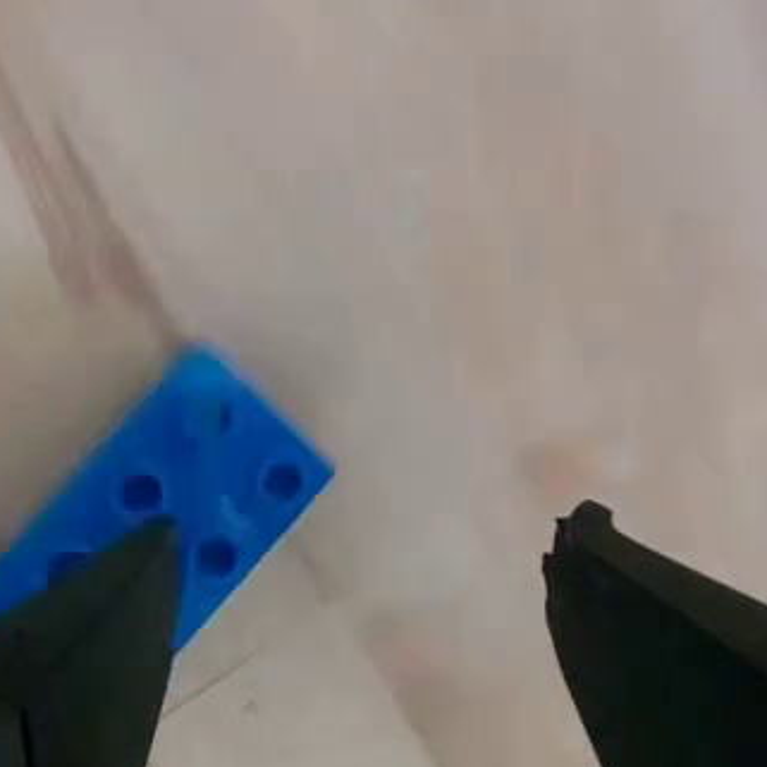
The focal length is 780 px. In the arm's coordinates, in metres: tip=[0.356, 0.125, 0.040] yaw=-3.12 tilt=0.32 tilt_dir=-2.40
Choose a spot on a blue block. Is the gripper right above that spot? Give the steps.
Blue block: at (206, 459)
Going straight down, the gripper lands at: (290, 482)
Error right in the picture ≈ -0.020 m
Error up in the picture ≈ 0.011 m
Picture right, in the arm's axes = (cos(yaw), sin(yaw)) = (cos(-3.12), sin(-3.12)) = (-1.000, -0.022)
Picture up, in the arm's axes = (-sin(yaw), cos(yaw)) = (0.022, -1.000)
Move = error right · picture right + error up · picture up = -0.020 · (-1.000, -0.022) + 0.011 · (0.022, -1.000) = (0.020, -0.011) m
Target = tip + move = (0.356, 0.125) + (0.020, -0.011) = (0.376, 0.114) m
Length of the move = √(0.020² + (-0.011)²) = 0.023 m
Lined up (within 0.02 m)? 0.023 ≥ 0.02, so no
